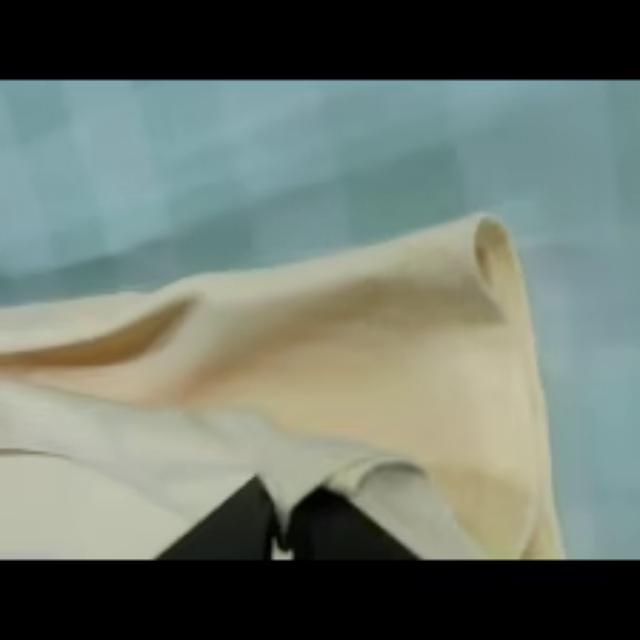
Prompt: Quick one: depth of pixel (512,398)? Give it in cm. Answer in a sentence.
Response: The distance between the lens and pixel (512,398) is 21.0 centimetres.

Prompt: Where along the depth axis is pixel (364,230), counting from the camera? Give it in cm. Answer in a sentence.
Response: From the viewpoint of this photo, pixel (364,230) is 22.2 centimetres away.

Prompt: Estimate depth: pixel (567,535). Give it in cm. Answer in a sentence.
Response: Along the camera's viewing axis, pixel (567,535) is 21.5 centimetres out.

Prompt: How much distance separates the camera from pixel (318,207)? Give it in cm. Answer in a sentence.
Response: From the lens, pixel (318,207) is about 22.8 centimetres away.

